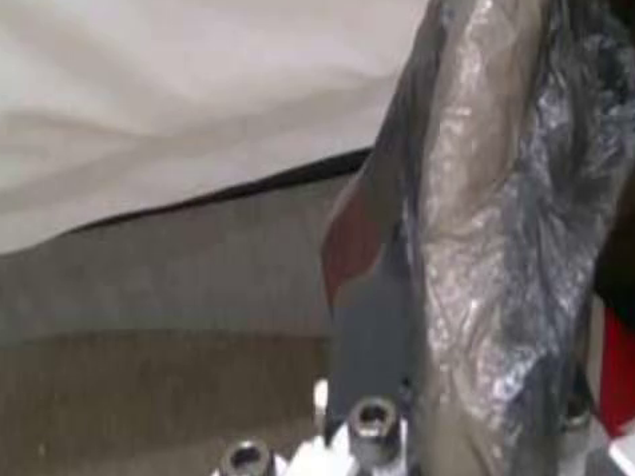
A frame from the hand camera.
Which has more distance from the camera: the point at 108,206 or the point at 116,322?
The point at 116,322
Work out whether the point at 64,74 or the point at 237,324 is the more distant one.
The point at 237,324
the depth at the point at 119,455? A rough figure will do.
589 mm
The point at 251,34 — depth? A rough figure will do.
300 mm
Is distance camera to the point at 50,112 smaller than 460 mm?
Yes
Find the real distance, not the image one, between the point at 237,324 and the point at 108,206. A rough figure will do.
245 mm
